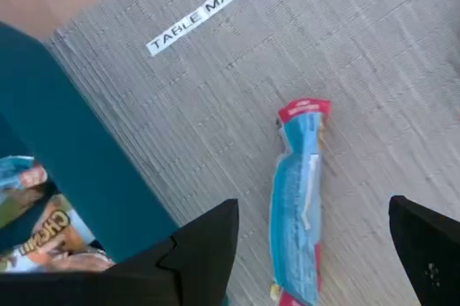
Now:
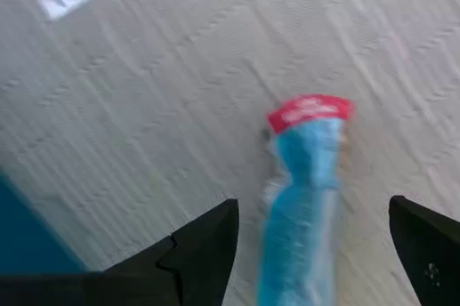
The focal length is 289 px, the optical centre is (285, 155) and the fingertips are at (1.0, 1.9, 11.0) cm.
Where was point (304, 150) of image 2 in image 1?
[299, 132]
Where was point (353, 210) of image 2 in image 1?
[335, 173]
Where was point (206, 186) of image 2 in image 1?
[240, 157]
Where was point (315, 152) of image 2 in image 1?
[305, 133]
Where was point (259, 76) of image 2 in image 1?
[275, 87]
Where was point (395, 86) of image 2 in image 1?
[363, 92]
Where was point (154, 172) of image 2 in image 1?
[208, 147]
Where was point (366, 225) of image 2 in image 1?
[344, 184]
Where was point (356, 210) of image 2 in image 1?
[337, 173]
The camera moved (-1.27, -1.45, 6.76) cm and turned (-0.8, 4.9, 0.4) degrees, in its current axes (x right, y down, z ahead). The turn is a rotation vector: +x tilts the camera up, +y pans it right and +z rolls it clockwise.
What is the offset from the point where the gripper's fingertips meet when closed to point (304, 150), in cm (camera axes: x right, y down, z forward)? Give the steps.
Same point in image 1: (299, 132)
Lens distortion: small
With the camera's turn undone = (299, 132) rotated by (0.8, -4.9, -0.4) degrees = (274, 128)
Disparity in x = 274 - 304 = -30 px
Pixels from centre = 274 - 285 = -11 px
Depth = (focal length * move right - pixels from centre * move ahead) / disparity = (289 * (-1.27) - (-11) * 6.76) / (-30) = (-367.03 - (-74.36)) / (-30) = -292.67 / (-30) = 9.8 cm
Right of the camera = (x - centre x) * depth / focal length = (304 - 285) * 9.8 / 289 = 0.6 cm
Down from the camera = (y - centre y) * depth / focal length = (150 - 155) * 9.8 / 289 = -0.2 cm
Offset = (right, down, depth) - fingertips = (0.6, -0.2, 9.8) - (1.0, 1.9, 11.0) = (-0.4, -2.1, -1.2) cm
Would closing now pinch that exact spot? no
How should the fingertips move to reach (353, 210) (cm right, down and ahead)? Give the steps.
Same point in image 1: (335, 173)
Lens distortion: small
With the camera's turn undone = (335, 173) rotated by (0.8, -4.9, -0.4) degrees = (310, 169)
Disparity in x = 310 - 353 = -43 px
Pixels from centre = 310 - 285 = 25 px
Depth = (focal length * move right - pixels from centre * move ahead) / disparity = (289 * (-1.27) - 25 * 6.76) / (-43) = (-367.03 - 169) / (-43) = -536.03 / (-43) = 12.5 cm
Right of the camera = (x - centre x) * depth / focal length = (353 - 285) * 12.5 / 289 = 2.9 cm
Down from the camera = (y - centre y) * depth / focal length = (210 - 155) * 12.5 / 289 = 2.4 cm
Offset = (right, down, depth) - fingertips = (2.9, 2.4, 12.5) - (1.0, 1.9, 11.0) = (1.9, 0.5, 1.5) cm
Would closing now pinch that exact spot? maybe
